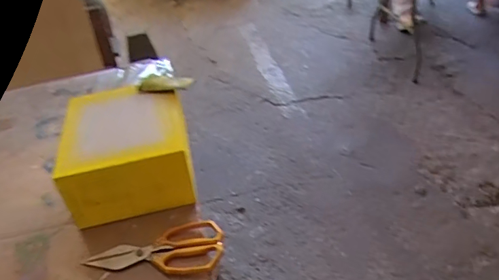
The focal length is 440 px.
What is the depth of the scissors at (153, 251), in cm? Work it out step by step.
Edge pixels: (81, 264), (223, 239)
Physical span across the view: about 23.3 cm
Apparent span = sqrt((223 - 81)^2 + (264 - 239)^2) = 144 px
Depth = focal length * physical span / apparent span = 440 * 23.3 / 144 = 71.2 cm
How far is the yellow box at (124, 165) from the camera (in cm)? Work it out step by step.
Edge pixels: (52, 174), (189, 144)
Physical span across the view: about 26.8 cm
Apparent span = sqrt((189 - 52)^2 + (174 - 144)^2) = 140 px
Depth = focal length * physical span / apparent span = 440 * 26.8 / 140 = 84.2 cm
